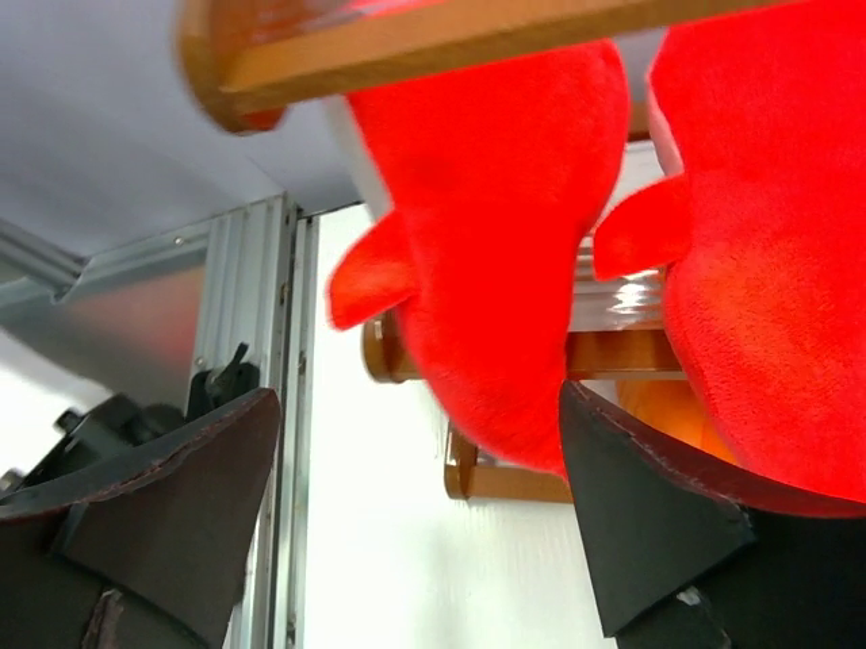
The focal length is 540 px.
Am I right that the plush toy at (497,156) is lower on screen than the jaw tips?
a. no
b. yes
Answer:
a
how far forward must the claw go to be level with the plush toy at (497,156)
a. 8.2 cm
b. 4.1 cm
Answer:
a
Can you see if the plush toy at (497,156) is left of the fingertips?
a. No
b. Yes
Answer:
a
